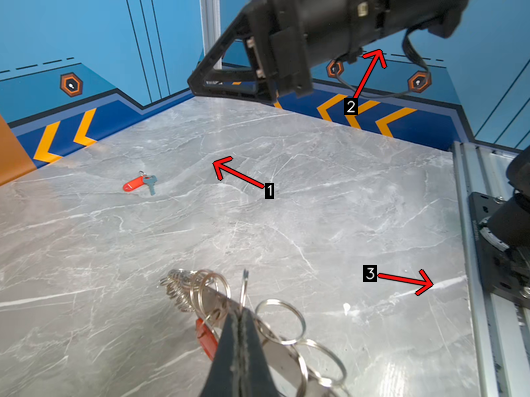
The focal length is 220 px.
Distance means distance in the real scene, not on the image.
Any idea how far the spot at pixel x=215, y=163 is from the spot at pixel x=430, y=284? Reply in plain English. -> The spot at pixel x=430, y=284 lies at a distance from the spot at pixel x=215, y=163 of about 15.0 in.
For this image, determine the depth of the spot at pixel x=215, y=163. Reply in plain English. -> The photo places the spot at pixel x=215, y=163 at a depth of 17.8 in.
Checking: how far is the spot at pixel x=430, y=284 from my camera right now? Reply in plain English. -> The spot at pixel x=430, y=284 is at a depth of 12.2 in.
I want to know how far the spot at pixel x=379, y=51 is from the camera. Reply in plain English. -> In this image, the depth of the spot at pixel x=379, y=51 is roughly 22.2 in.
